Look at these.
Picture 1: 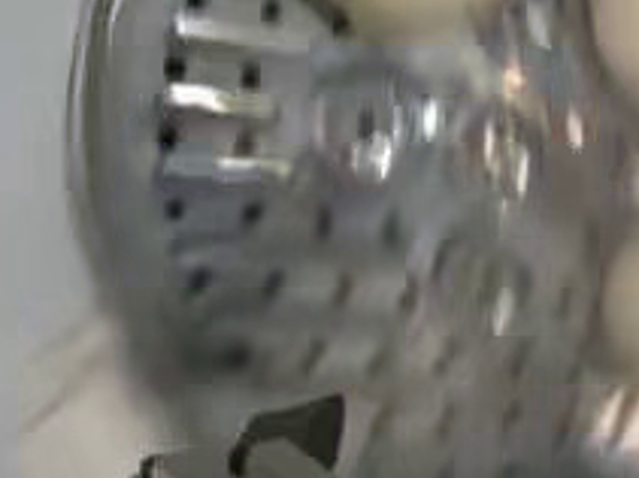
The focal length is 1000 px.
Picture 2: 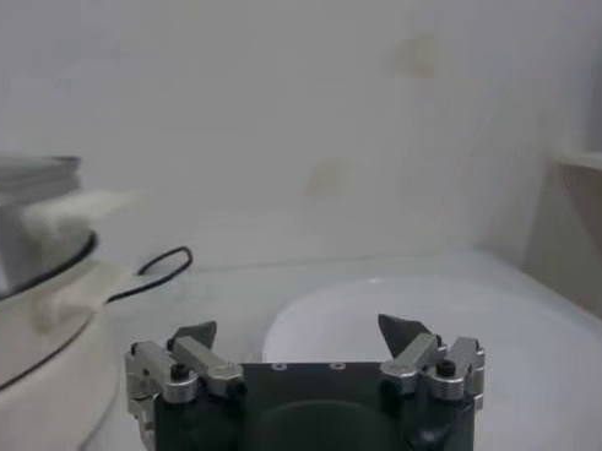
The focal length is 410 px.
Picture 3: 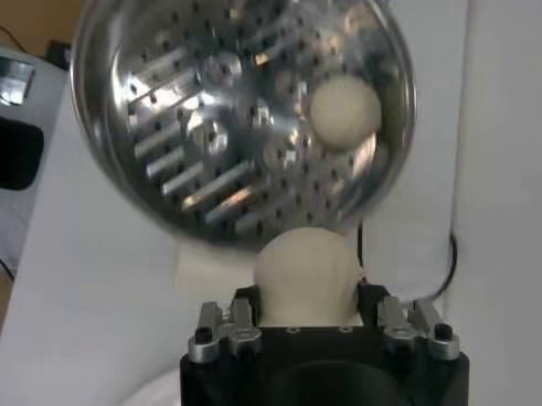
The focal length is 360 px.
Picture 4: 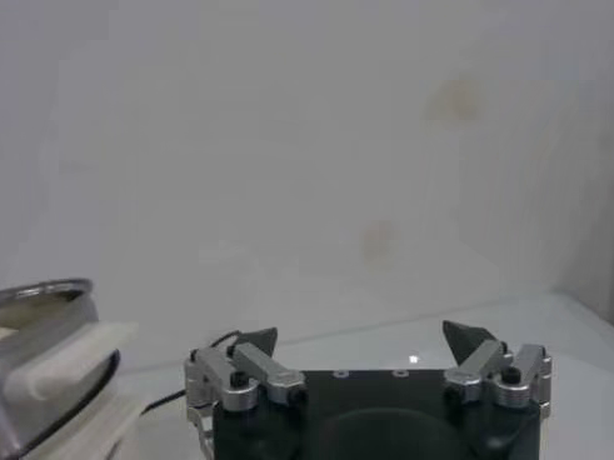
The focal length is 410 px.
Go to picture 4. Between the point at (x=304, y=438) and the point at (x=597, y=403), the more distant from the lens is the point at (x=597, y=403).
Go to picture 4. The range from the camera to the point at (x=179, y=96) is 0.602 meters.
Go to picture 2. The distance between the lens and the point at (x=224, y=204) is 0.650 meters.
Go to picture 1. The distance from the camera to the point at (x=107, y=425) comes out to 0.288 meters.
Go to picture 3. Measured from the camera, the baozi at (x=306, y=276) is 0.214 meters away.
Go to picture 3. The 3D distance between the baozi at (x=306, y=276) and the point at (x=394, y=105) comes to 0.226 meters.
